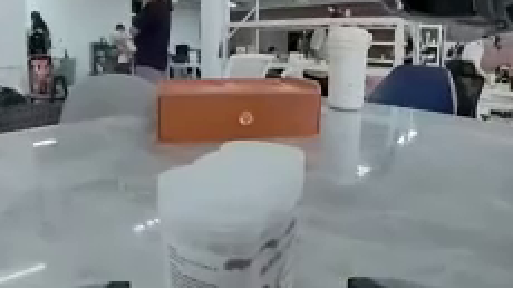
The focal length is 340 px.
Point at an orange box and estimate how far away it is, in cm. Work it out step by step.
Pixel: (219, 108)
Edge pixels: (159, 111), (320, 111)
Size in the image = 320 − 159 = 161 px
True size ≈ 23.6 cm
Distance = focal length × true size / size in the image = 340 × 23.6 / 161 = 49.8 cm
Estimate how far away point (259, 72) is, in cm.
237.7
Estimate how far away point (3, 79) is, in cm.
270.7
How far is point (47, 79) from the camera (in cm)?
308.8
